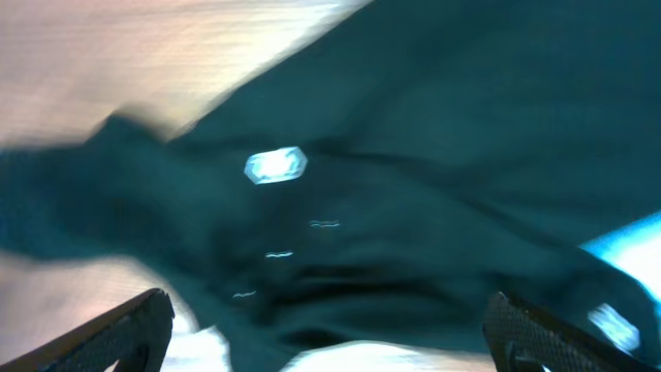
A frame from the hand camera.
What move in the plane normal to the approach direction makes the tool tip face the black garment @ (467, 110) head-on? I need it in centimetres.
You'd go 10.2 cm right and 1.9 cm up.
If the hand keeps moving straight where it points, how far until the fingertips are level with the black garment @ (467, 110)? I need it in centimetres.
I'd say 17.5 cm.
